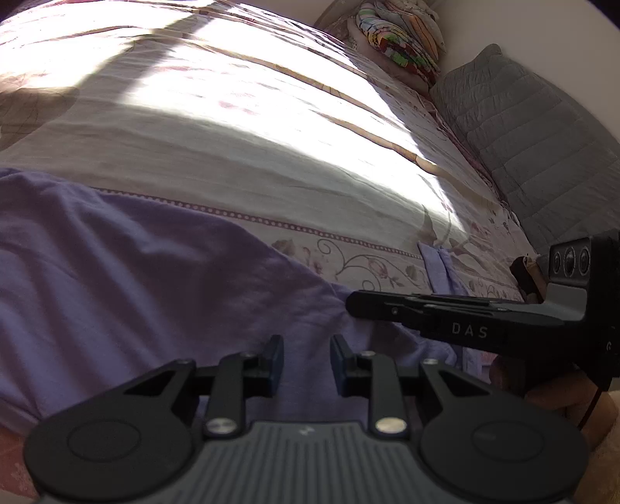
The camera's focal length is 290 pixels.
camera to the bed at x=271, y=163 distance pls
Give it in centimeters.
27.6 cm
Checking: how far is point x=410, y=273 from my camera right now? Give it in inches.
12.0 in
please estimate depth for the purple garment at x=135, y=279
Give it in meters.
0.143 m
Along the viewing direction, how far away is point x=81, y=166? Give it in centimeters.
15.9 cm
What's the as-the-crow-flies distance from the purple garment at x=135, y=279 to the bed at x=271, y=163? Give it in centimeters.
18.6 cm
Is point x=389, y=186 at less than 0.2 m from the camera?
No
